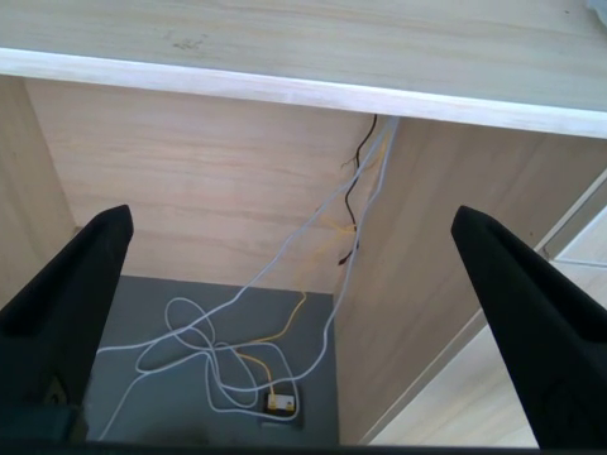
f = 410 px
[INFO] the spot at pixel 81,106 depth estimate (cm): 81.2
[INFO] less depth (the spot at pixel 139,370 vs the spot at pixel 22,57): spot at pixel 22,57
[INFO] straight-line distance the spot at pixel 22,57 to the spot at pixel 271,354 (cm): 103.8
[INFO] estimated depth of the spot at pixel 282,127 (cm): 86.7
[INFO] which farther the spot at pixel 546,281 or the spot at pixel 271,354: spot at pixel 271,354
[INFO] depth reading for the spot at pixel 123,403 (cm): 103.0
